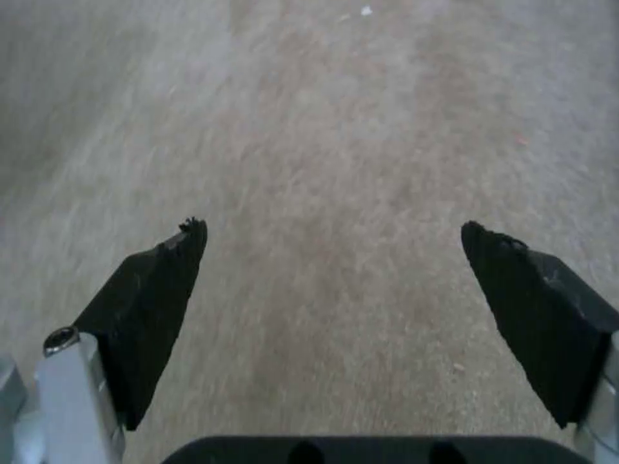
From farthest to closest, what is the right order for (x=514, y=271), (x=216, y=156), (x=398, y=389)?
(x=216, y=156)
(x=398, y=389)
(x=514, y=271)

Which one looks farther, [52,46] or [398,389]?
[52,46]

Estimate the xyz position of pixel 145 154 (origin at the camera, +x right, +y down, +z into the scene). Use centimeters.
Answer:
(-14.4, -5.2, 26.8)

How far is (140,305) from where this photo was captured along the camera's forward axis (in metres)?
0.079

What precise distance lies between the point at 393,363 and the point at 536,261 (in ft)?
0.476

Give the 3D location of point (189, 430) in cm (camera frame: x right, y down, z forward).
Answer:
(-7.6, 9.2, 19.5)

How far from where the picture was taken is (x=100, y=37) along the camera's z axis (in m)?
0.318

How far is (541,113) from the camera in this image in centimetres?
32.1

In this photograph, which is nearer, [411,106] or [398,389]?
[398,389]

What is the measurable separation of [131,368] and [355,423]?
0.534 ft

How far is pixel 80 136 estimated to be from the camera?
0.271m

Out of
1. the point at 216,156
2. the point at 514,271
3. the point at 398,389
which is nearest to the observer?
the point at 514,271

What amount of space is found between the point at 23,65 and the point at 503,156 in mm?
463

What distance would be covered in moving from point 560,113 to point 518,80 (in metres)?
0.048

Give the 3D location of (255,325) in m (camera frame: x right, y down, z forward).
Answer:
(-0.040, 0.049, 0.222)

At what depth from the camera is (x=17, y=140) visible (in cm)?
26.4

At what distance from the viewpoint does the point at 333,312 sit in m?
0.229

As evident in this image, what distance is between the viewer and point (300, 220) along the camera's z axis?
256 mm

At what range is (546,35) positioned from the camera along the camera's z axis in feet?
1.209

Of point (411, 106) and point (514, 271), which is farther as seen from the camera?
point (411, 106)

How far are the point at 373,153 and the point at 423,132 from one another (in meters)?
0.057

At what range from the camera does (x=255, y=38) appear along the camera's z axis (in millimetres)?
332

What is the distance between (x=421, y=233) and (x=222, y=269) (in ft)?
0.527
